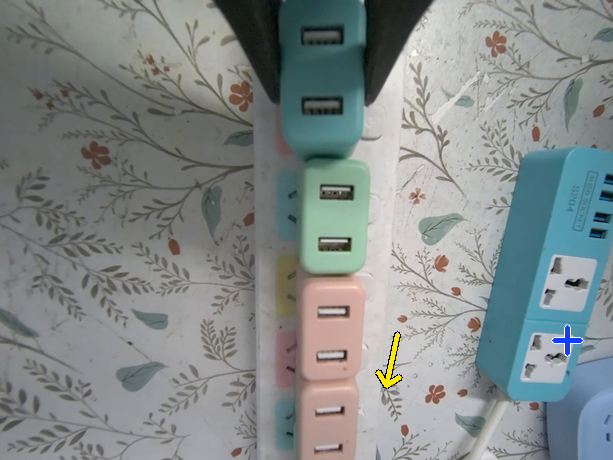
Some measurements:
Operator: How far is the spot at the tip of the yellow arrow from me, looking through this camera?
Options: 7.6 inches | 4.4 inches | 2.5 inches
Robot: 7.6 inches
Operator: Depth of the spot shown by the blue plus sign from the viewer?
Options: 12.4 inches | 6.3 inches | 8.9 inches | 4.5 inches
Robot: 6.3 inches
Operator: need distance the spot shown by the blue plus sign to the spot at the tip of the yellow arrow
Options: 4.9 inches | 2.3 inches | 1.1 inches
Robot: 4.9 inches
